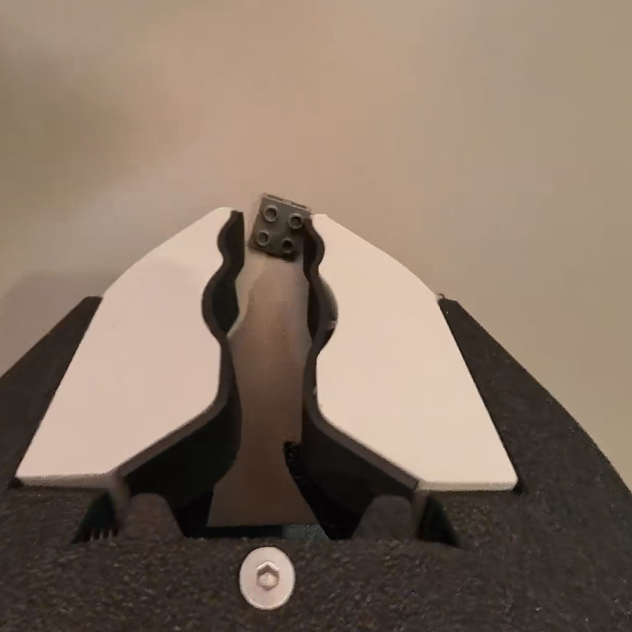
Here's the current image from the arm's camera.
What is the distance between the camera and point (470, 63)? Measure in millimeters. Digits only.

169

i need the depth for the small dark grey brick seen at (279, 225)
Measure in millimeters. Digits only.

146

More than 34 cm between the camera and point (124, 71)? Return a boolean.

false

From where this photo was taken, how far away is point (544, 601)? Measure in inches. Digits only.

2.2

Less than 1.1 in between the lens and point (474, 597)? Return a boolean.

false

